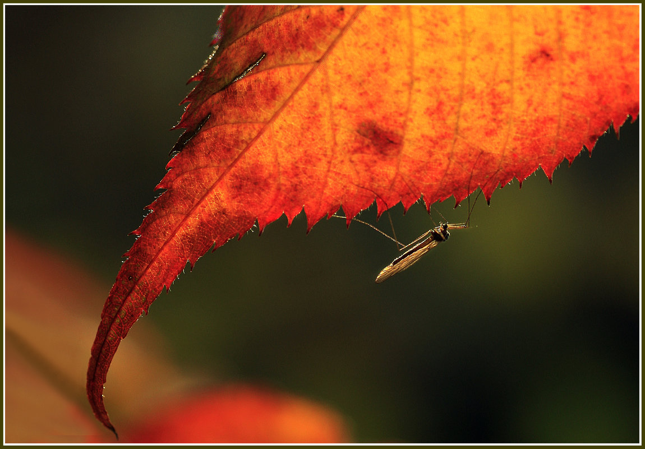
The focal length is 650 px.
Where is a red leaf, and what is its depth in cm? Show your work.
Pixel: (369, 121)
Opposite edges: (137, 230), (636, 21)
Apparent size = sqrt((636 - 137)**2 + (230 - 21)**2) = 541 px
Physical size ~ 5.5 cm
Distance = focal length * physical size / apparent size = 650 * 5.5 / 541 = 6.6 cm
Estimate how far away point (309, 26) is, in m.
0.066
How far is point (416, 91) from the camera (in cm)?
6.7
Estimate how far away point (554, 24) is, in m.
0.065
